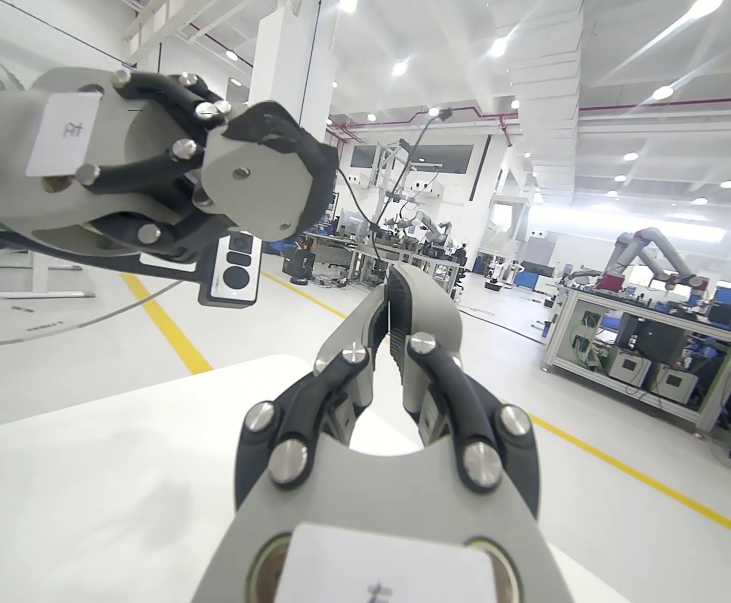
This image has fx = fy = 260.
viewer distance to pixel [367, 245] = 437.3 cm
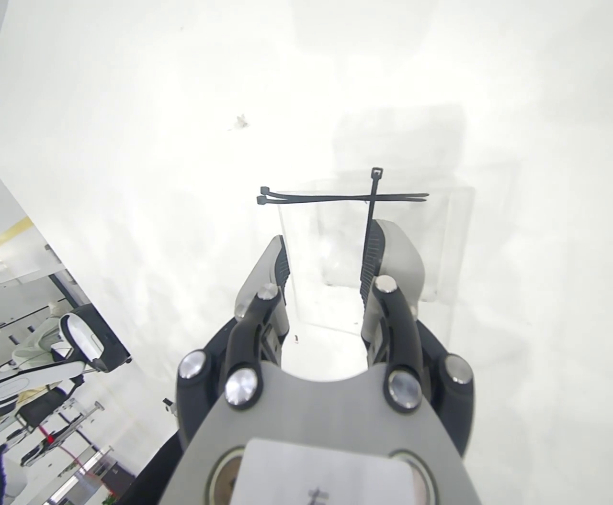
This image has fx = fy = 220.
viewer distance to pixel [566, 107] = 9.1 cm
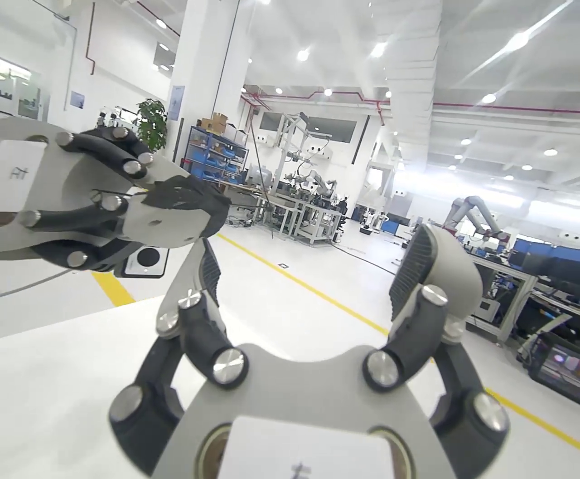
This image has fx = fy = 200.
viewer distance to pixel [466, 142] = 676.9 cm
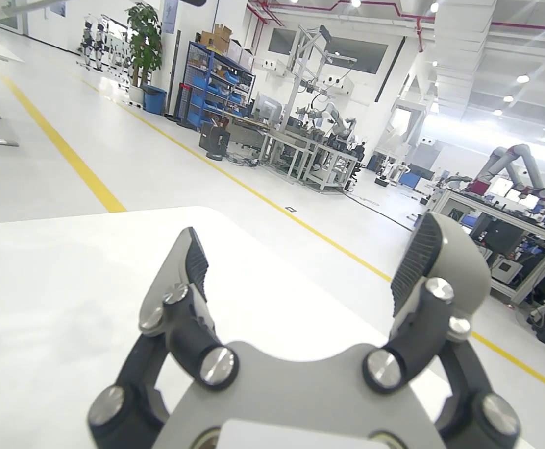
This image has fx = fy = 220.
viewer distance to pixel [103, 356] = 25.3 cm
